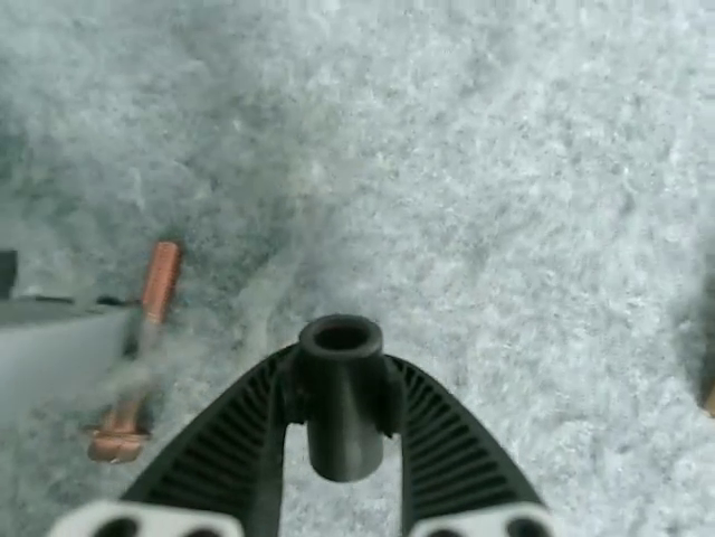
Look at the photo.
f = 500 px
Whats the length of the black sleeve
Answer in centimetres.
4.0

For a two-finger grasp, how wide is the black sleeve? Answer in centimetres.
2.6

